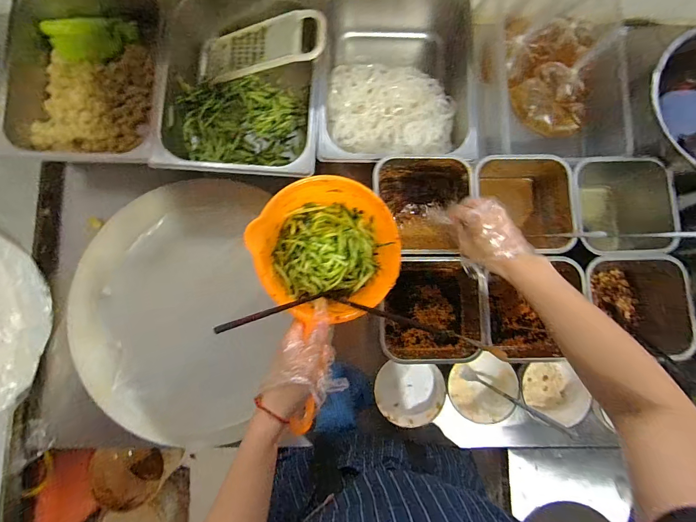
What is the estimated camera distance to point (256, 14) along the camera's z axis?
65.1 centimetres

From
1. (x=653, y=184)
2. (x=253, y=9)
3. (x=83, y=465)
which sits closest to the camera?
(x=653, y=184)

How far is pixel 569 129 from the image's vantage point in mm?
656

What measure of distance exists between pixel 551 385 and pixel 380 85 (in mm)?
609

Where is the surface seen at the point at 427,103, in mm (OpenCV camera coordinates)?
(144, -285, 628)

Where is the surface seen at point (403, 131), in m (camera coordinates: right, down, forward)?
(0.097, -0.227, 0.607)

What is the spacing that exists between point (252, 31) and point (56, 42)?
35.1cm

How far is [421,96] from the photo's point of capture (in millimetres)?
625

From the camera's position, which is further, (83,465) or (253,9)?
(83,465)

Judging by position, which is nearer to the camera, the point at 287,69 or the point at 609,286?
the point at 609,286

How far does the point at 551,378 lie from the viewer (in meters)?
0.615

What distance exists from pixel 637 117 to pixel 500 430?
626 millimetres

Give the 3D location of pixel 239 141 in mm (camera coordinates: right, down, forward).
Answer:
(-202, -223, 648)

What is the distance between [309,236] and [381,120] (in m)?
0.290

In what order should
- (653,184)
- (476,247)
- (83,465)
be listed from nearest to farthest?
(476,247) → (653,184) → (83,465)

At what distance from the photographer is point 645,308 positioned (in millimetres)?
581

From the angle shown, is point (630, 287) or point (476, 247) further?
point (630, 287)

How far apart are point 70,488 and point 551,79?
1463mm

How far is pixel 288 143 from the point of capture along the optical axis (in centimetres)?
66.1

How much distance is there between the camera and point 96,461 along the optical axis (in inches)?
38.32

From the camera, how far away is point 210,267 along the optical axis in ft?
2.126

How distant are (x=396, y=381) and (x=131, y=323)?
476 millimetres

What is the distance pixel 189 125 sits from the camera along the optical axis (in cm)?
63.9
